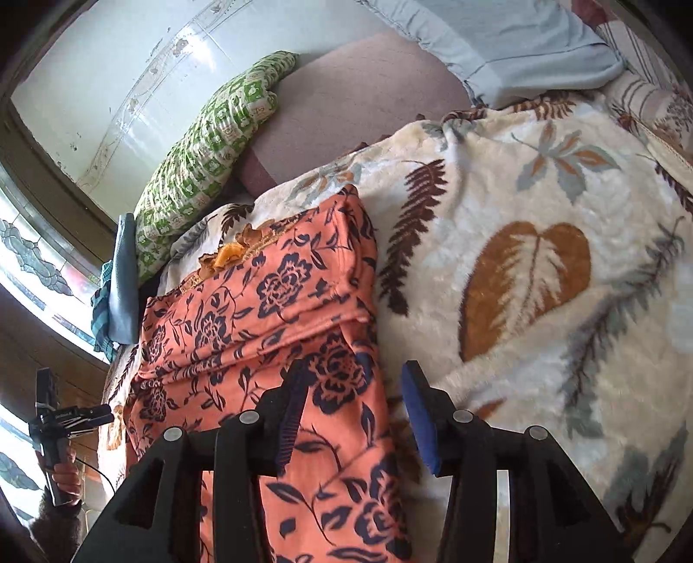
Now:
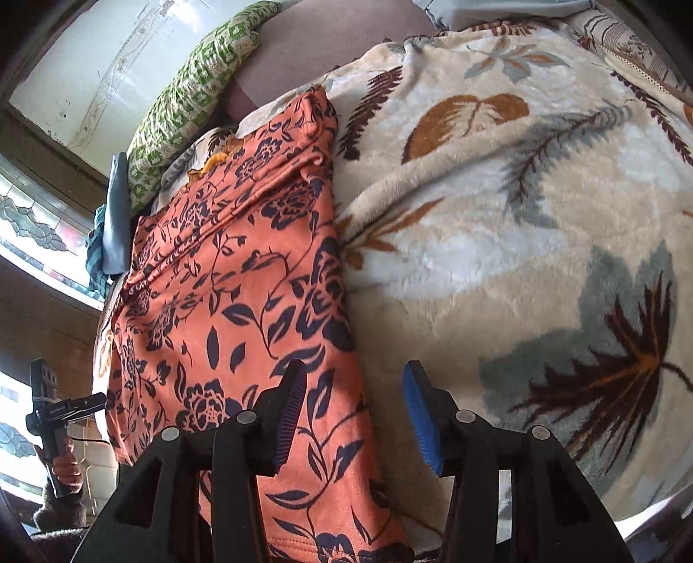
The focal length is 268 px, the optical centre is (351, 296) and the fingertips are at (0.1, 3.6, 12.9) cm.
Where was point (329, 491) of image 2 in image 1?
out of view
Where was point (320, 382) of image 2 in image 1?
out of view
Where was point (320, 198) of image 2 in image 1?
[372, 388]
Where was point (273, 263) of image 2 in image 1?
[321, 451]
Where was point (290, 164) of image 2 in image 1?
[328, 316]
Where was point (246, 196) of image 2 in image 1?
[276, 340]
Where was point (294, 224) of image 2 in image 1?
[342, 412]
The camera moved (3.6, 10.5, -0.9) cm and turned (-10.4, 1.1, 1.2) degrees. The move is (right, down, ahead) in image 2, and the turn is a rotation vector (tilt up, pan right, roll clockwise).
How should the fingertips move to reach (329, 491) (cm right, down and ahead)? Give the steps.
Match in image 1: out of view, so can't triangulate
Estimated depth ~ 11.1 cm
Right of the camera ~ -1.1 cm
Down from the camera ~ 10.1 cm
From the fingertips = (right, down, depth) - fingertips = (-1.1, 10.1, 11.1) - (0.1, 3.6, 12.9) = (-1.2, 6.5, -1.8) cm
Between the fingers? no
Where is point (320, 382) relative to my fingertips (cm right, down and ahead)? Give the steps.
Match in image 1: out of view, so can't triangulate
Estimated depth ~ 13.5 cm
Right of the camera ~ -1.6 cm
Down from the camera ~ 4.5 cm
From the fingertips = (right, down, depth) - fingertips = (-1.6, 4.5, 13.5) - (0.1, 3.6, 12.9) = (-1.7, 0.9, 0.6) cm
Between the fingers? yes
